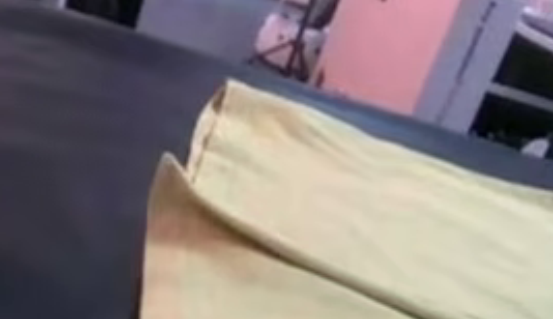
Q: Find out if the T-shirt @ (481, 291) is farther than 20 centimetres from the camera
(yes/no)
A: Yes.
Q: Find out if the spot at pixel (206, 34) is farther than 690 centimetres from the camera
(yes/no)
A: No.
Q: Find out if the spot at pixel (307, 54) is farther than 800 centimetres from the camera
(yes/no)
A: No.
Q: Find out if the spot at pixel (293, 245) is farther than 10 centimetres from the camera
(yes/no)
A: Yes.
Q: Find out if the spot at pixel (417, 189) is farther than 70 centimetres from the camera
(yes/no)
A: No.
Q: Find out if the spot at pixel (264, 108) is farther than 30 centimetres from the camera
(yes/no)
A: Yes.
